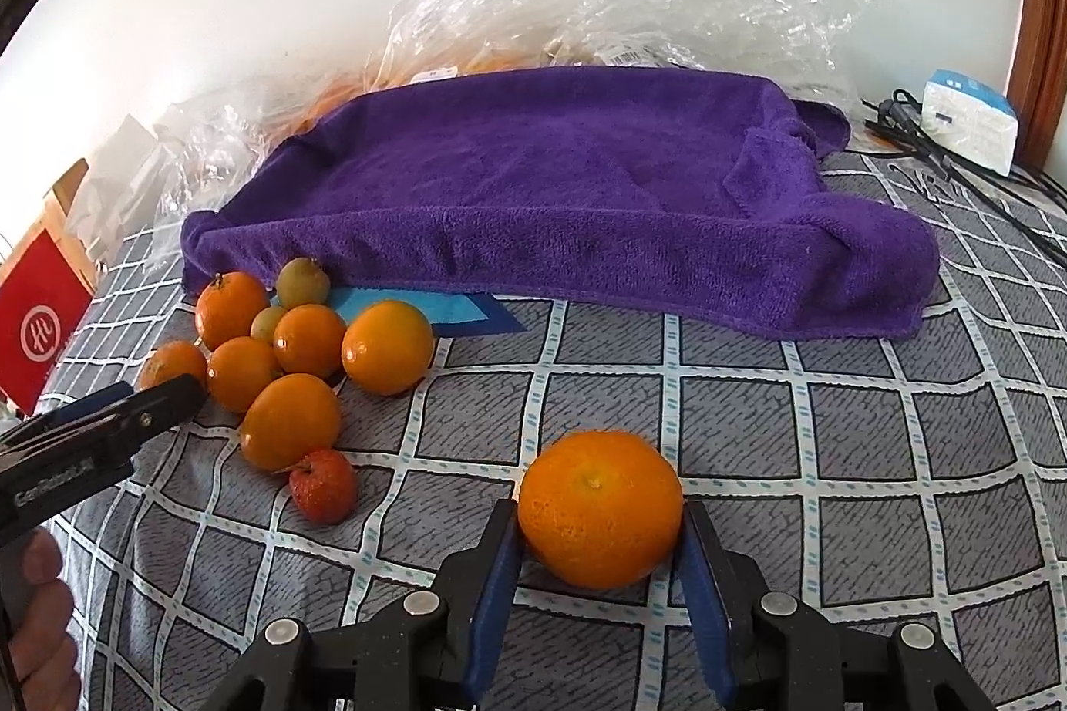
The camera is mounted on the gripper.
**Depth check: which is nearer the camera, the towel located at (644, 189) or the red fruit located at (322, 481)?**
the red fruit

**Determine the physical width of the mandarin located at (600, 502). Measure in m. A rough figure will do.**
0.04 m

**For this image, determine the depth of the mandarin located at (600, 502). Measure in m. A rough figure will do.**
0.10 m

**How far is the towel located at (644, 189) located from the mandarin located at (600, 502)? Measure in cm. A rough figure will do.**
17 cm

